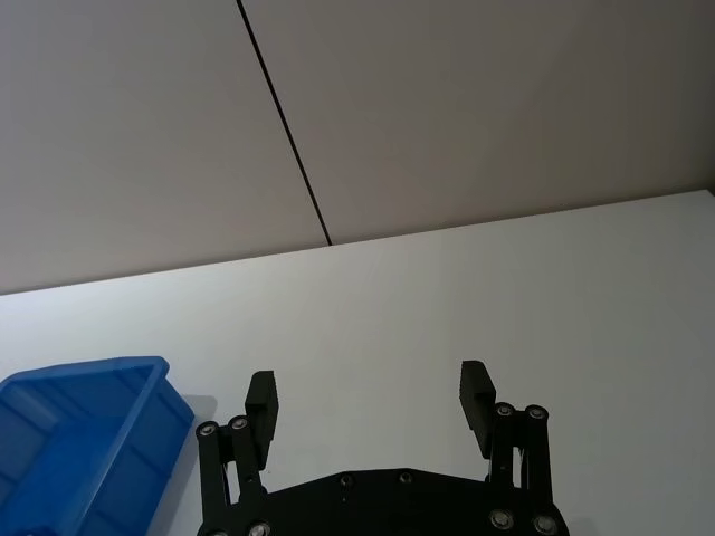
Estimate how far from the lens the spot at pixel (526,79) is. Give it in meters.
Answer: 0.421
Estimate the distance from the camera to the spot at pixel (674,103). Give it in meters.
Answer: 0.417
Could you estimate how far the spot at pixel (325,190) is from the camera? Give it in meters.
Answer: 0.531
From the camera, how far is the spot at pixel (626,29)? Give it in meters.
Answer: 0.383
